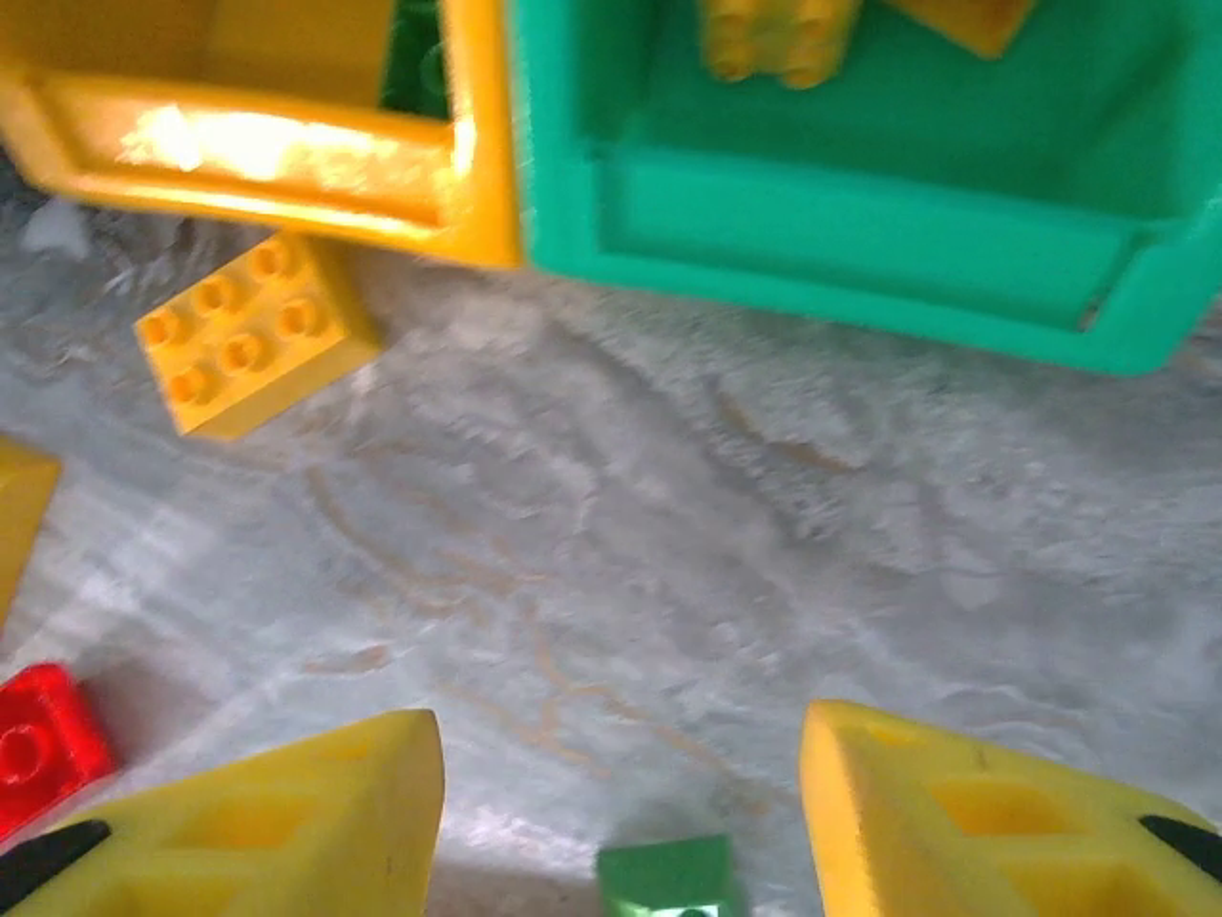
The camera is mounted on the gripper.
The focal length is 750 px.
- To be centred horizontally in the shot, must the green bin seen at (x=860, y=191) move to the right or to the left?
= left
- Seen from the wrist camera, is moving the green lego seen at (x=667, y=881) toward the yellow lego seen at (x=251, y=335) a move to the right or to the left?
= left
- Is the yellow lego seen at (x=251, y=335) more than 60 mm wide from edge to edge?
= no
